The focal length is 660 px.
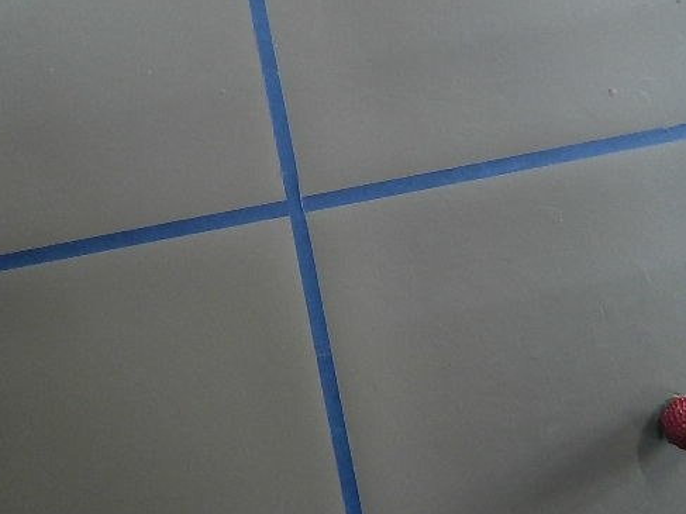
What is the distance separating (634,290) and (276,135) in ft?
0.782

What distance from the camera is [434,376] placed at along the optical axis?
392 mm

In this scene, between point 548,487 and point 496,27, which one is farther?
point 496,27

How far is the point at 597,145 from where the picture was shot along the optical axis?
15.63 inches

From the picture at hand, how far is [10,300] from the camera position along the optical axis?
1.352 ft

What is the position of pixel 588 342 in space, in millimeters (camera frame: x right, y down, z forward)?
(148, 52, 387)

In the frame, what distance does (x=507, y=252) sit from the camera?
0.395 metres

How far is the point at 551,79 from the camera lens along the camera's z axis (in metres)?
0.402

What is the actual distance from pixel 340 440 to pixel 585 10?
11.99 inches

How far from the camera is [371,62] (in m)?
0.410

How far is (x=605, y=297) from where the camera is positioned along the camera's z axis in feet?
1.276

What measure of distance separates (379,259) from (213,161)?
119 millimetres

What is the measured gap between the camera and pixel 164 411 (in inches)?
15.76

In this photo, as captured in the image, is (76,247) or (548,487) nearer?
(548,487)

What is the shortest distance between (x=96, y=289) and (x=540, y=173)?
28.0 centimetres

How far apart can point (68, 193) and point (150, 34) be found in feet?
0.363

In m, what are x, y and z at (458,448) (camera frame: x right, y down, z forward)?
(0.069, 0.115, 0.387)

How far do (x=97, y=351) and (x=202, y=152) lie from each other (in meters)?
0.137

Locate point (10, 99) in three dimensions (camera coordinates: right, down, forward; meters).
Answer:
(-0.205, -0.097, 0.422)

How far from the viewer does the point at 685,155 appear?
393 millimetres
